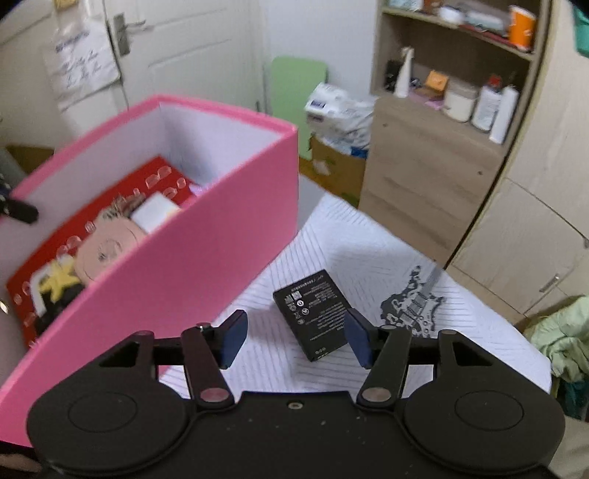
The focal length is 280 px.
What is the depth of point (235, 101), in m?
1.343
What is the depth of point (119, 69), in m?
0.765
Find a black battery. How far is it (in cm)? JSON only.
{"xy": [316, 316], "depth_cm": 20.4}
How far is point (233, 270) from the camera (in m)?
0.191
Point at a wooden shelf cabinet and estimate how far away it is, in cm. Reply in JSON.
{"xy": [434, 158], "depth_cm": 78.1}
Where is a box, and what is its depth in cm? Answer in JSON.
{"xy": [191, 265], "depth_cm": 14.8}
